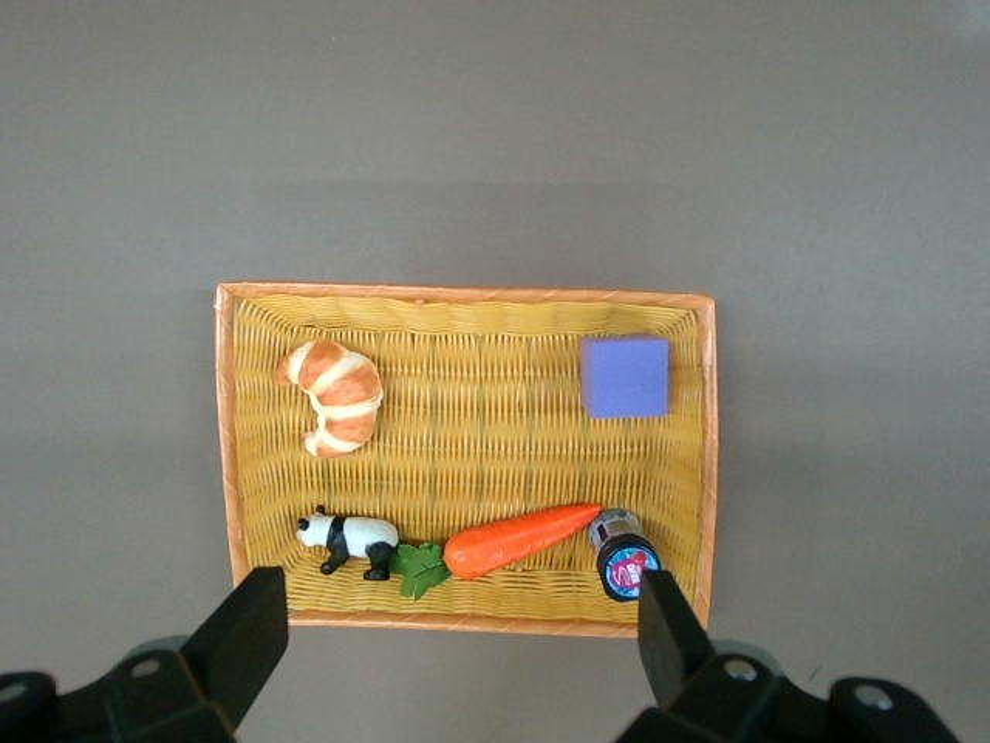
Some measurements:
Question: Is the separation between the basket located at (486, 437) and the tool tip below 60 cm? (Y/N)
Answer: Y

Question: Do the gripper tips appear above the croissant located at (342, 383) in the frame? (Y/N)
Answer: N

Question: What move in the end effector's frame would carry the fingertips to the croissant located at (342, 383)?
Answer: left: 11.8 cm / up: 3.0 cm / forward: 32.5 cm

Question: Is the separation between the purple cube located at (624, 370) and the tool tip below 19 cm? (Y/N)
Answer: N

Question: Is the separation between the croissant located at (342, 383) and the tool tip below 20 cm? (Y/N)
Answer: N

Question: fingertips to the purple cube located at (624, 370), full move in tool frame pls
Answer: right: 10.7 cm / up: 4.1 cm / forward: 30.9 cm

